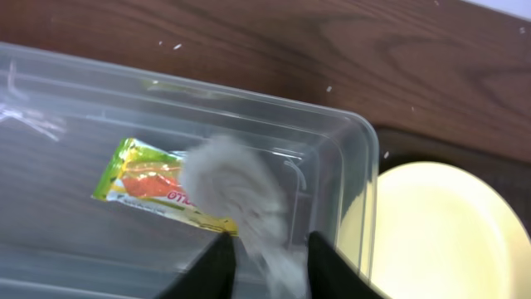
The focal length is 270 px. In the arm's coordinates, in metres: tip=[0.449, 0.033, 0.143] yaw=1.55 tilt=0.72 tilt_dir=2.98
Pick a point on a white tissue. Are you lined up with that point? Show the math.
White tissue: at (229, 183)
Spot straight below the gripper: (244, 231)
Error right in the picture ≈ -0.015 m
Error up in the picture ≈ 0.039 m
Picture right, in the arm's axes = (cos(yaw), sin(yaw)) = (cos(1.55), sin(1.55)) = (0.021, 1.000)
Picture up, in the arm's axes = (-sin(yaw), cos(yaw)) = (-1.000, 0.021)
Move = error right × picture right + error up × picture up = -0.015 × (0.021, 1.000) + 0.039 × (-1.000, 0.021) = (-0.039, -0.014) m
Goal = tip + move = (0.449, 0.033) + (-0.039, -0.014) = (0.410, 0.019) m
Length of the move = √((-0.039)² + (-0.014)²) = 0.041 m
Lined up (within 0.02 m)? 0.041 ≥ 0.02, so no
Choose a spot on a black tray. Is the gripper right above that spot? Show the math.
Black tray: at (410, 148)
Spot straight below the gripper: (244, 231)
Error right in the picture ≈ 0.167 m
Error up in the picture ≈ 0.082 m
Picture right, in the arm's axes = (cos(yaw), sin(yaw)) = (cos(1.55), sin(1.55)) = (0.021, 1.000)
Picture up, in the arm's axes = (-sin(yaw), cos(yaw)) = (-1.000, 0.021)
Move = error right × picture right + error up × picture up = 0.167 × (0.021, 1.000) + 0.082 × (-1.000, 0.021) = (-0.078, 0.169) m
Goal = tip + move = (0.449, 0.033) + (-0.078, 0.169) = (0.371, 0.202) m
Length of the move = √((-0.078)² + 0.169²) = 0.186 m
Lined up (within 0.02 m)? 0.186 ≥ 0.02, so no
